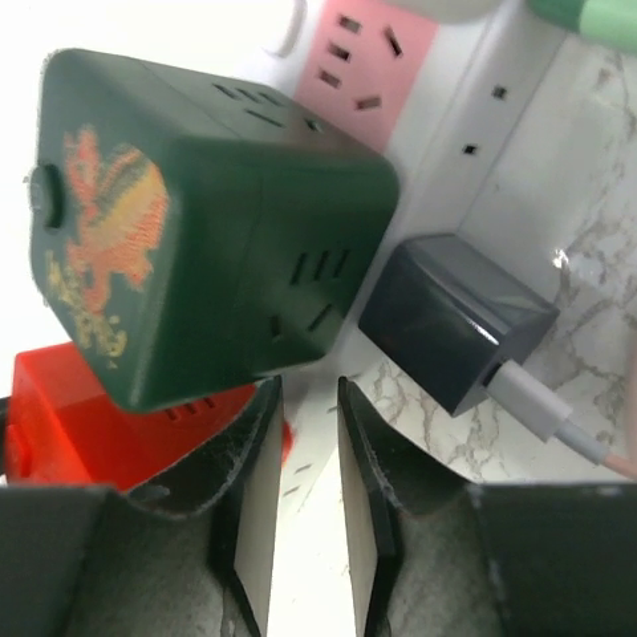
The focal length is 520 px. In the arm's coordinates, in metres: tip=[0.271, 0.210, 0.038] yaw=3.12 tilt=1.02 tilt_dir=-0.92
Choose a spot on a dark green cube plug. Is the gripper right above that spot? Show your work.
Dark green cube plug: at (210, 222)
Going straight down, the gripper lands at: (321, 388)
Error right in the picture ≈ 0.034 m (measured parallel to the ground, though from here the point appears left of the landing spot)
Error up in the picture ≈ 0.046 m
Picture right, in the arm's axes = (cos(yaw), sin(yaw)) = (cos(3.12), sin(3.12)) = (-1.000, 0.022)
Picture up, in the arm's axes = (-sin(yaw), cos(yaw)) = (-0.022, -1.000)
Move = error right · picture right + error up · picture up = 0.034 · (-1.000, 0.022) + 0.046 · (-0.022, -1.000) = (-0.035, -0.045) m
New position = tip + move = (0.271, 0.210) + (-0.035, -0.045) = (0.236, 0.165) m
Distance to move = √((-0.035)² + (-0.045)²) = 0.057 m
Lined up (within 0.02 m)? 0.057 ≥ 0.02, so no
